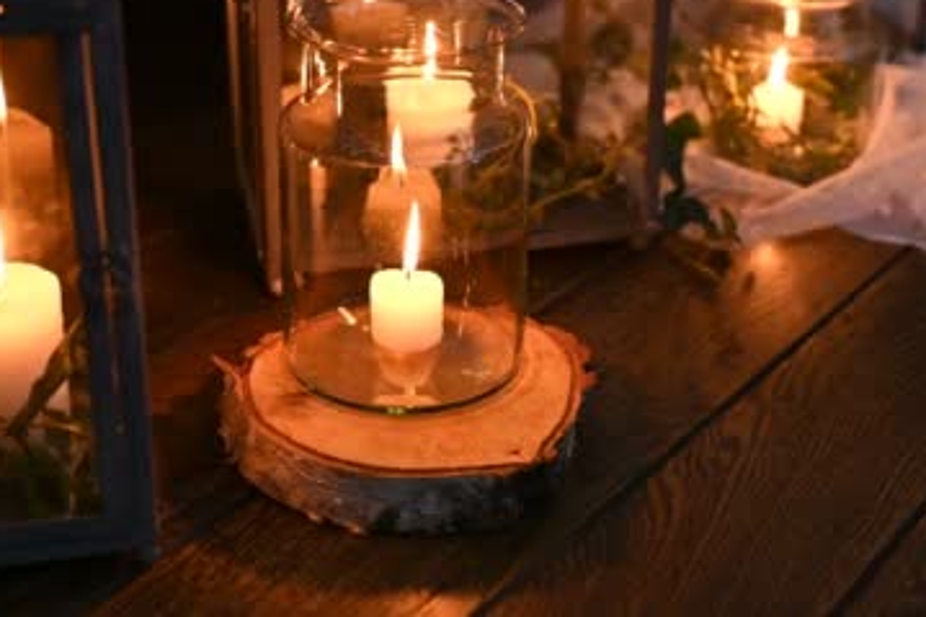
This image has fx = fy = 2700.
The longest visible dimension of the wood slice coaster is 0.18 metres.
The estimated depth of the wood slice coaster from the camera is 1.42 metres.
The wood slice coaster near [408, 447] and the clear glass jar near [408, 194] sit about 0.21 metres from each other.
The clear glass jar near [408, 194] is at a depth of 1.58 metres.
